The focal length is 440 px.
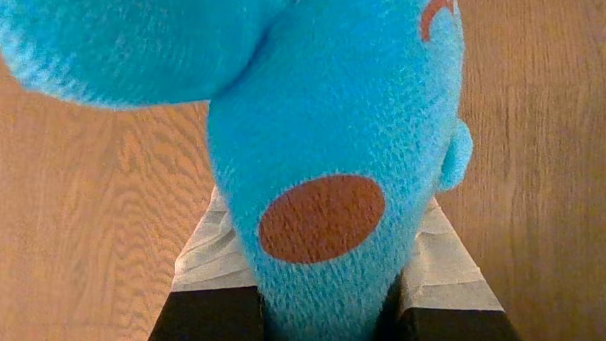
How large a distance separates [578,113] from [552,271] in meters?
0.213

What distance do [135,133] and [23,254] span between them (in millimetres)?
239

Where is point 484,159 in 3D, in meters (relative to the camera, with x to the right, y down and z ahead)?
(0.241, -0.016, 0.603)

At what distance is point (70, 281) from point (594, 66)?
77.6 centimetres

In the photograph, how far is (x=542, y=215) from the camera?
1.980ft

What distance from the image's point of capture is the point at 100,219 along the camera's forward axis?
23.73 inches

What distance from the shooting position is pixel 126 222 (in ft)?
1.977

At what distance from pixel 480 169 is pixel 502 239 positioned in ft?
0.322

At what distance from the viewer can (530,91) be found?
1.981 feet

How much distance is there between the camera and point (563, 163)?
604mm

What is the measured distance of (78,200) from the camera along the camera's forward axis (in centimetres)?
60.3

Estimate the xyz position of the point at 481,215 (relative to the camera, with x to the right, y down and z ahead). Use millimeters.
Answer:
(237, 59, 603)

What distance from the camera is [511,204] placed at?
0.603 meters

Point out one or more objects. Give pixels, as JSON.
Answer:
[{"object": "teal-blue plush toy", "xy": [343, 109]}]

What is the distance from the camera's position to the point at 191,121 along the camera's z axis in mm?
603
